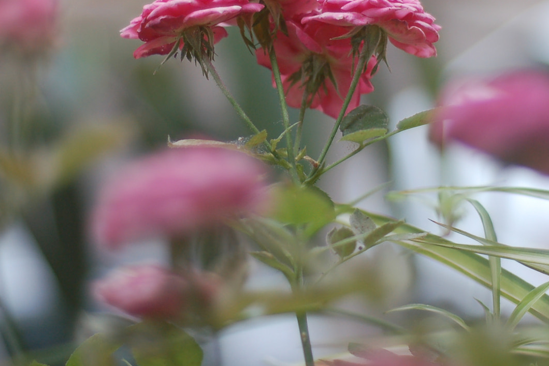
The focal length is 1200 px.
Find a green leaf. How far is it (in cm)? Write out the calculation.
Location: (303, 207)
Edges: (275, 199), (335, 217)
Apparent size = sqrt((335 - 275)**2 + (217 - 199)**2) = 63 px
Actual size ~ 1.5 cm
Depth = focal length * actual size / apparent size = 1200 * 1.5 / 63 = 28.6 cm
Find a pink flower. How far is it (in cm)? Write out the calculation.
Location: (179, 194)
Edges: (93, 217), (264, 173)
Apparent size = sqrt((264 - 93)**2 + (217 - 173)**2) = 177 px
Actual size ~ 3.9 cm
Depth = focal length * actual size / apparent size = 1200 * 3.9 / 177 = 26.4 cm
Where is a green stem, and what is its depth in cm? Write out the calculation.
Location: (344, 107)
Edges: (311, 182), (369, 46)
Apparent size = sqrt((369 - 311)**2 + (182 - 46)**2) = 148 px
Actual size ~ 4.1 cm
Depth = focal length * actual size / apparent size = 1200 * 4.1 / 148 = 33.2 cm
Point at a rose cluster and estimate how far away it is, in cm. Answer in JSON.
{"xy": [287, 20], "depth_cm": 34.7}
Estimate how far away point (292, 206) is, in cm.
28.3
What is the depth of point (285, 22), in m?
0.347
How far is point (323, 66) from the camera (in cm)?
34.9
